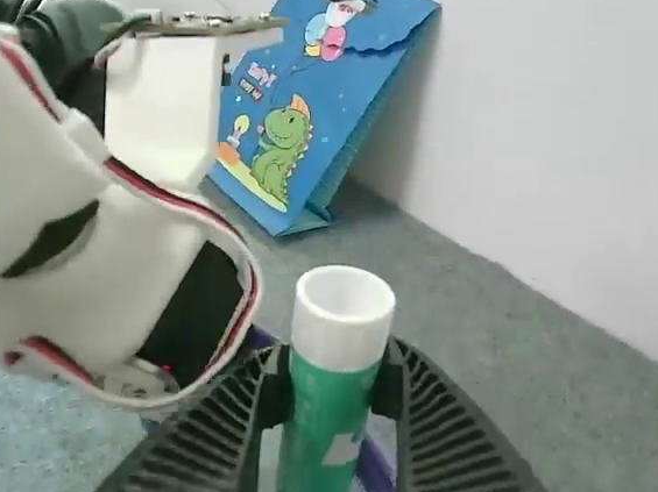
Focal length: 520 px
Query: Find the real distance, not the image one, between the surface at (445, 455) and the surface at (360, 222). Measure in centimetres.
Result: 47.8 centimetres
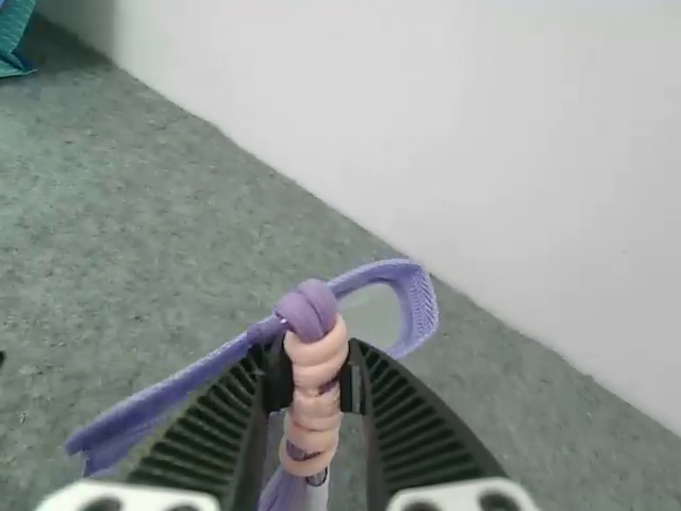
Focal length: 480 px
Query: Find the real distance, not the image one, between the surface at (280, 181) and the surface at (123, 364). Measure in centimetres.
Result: 24.5 centimetres
